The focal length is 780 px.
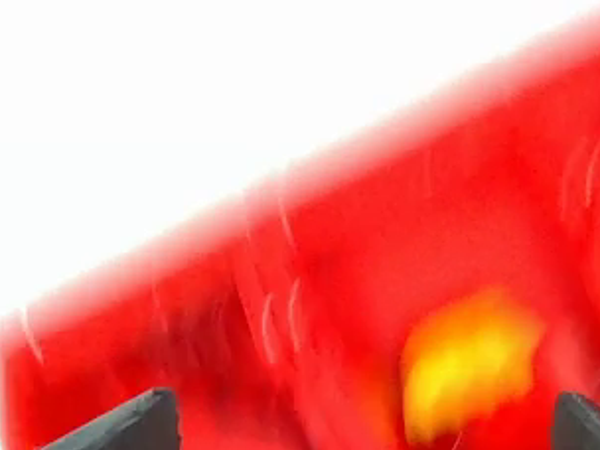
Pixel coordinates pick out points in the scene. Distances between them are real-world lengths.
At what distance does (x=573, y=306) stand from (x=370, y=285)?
0.309 feet

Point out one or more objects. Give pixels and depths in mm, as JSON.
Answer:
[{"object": "tray", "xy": [334, 297], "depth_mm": 333}]

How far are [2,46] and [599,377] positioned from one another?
0.971 ft

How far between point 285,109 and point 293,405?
0.444ft

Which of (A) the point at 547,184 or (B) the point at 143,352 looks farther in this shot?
(B) the point at 143,352

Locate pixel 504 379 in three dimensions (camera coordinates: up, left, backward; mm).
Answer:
(-69, -92, -336)

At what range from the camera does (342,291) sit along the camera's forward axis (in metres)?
0.345

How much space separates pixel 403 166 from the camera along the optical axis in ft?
0.998

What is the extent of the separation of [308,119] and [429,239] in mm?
74

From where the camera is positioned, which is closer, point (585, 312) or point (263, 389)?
point (585, 312)

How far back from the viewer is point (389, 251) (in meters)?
0.349

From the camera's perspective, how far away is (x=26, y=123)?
0.349 metres

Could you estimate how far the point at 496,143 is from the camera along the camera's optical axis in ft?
1.006

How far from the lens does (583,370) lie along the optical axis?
346mm

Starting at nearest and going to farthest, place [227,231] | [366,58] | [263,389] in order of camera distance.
[227,231], [366,58], [263,389]

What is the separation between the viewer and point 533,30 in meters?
0.329

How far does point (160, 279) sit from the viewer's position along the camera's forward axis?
1.033ft

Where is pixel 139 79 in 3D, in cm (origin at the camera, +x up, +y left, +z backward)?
(6.0, 6.6, -34.2)
